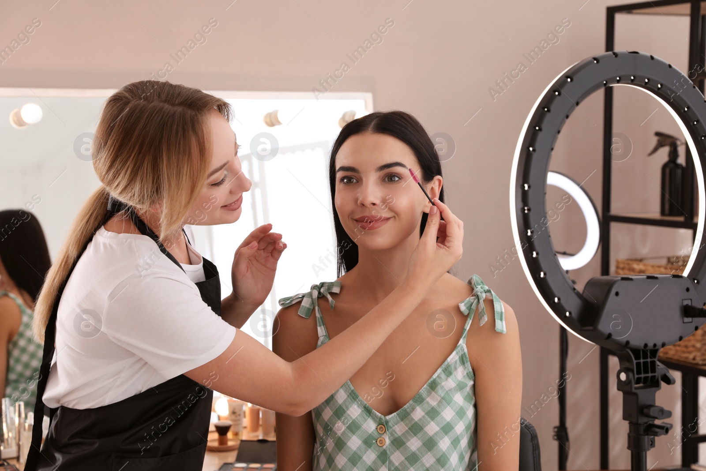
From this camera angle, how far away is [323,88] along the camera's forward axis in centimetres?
202

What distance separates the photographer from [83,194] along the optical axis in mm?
1792

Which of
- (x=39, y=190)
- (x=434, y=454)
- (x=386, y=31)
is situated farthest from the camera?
(x=386, y=31)

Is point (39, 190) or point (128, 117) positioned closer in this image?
point (128, 117)

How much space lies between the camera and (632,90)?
245cm

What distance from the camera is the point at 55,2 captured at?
171 cm

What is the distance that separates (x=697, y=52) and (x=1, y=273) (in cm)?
227

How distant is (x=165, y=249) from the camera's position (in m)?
1.04

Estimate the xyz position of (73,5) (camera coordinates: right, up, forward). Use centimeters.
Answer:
(-82, 67, 173)

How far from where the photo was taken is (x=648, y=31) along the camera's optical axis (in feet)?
7.88

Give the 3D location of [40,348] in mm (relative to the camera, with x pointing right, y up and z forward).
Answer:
(-899, -323, 1703)

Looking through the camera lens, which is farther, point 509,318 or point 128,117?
point 509,318

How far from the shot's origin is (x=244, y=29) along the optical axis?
1919 millimetres

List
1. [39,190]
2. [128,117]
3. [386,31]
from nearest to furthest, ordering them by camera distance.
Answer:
[128,117] < [39,190] < [386,31]

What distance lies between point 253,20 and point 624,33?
4.89 ft

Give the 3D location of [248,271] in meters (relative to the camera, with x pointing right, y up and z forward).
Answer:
(-0.23, -0.08, 1.32)

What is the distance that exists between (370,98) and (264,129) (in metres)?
0.39

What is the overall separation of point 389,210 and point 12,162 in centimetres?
119

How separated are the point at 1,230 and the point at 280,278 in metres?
0.85

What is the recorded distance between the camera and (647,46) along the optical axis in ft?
7.93

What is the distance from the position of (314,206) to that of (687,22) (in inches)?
69.0

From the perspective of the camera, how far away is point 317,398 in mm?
986

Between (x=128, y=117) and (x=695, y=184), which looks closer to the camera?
(x=128, y=117)
